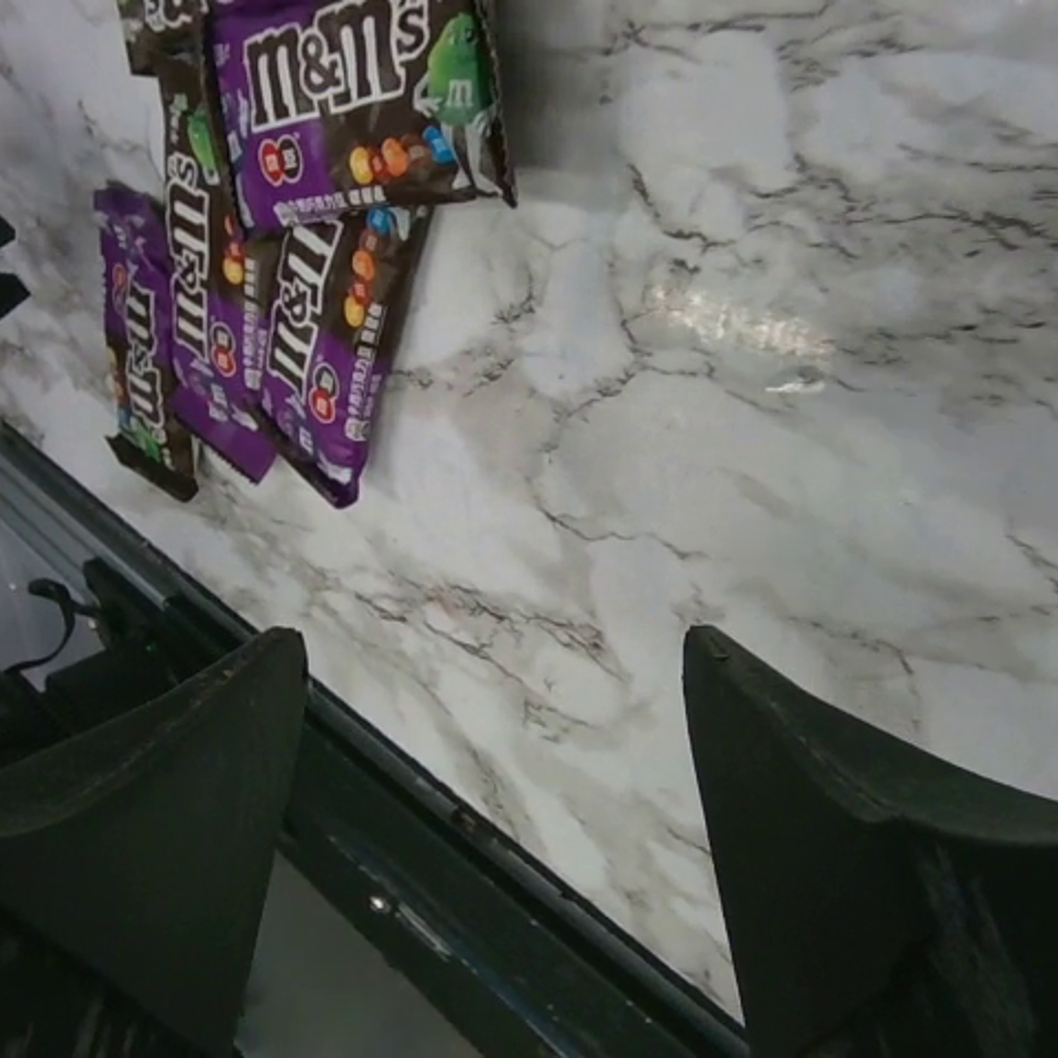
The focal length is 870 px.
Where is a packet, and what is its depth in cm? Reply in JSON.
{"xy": [150, 441], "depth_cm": 39.1}
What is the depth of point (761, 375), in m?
0.191
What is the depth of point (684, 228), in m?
0.191
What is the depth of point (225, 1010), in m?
0.108
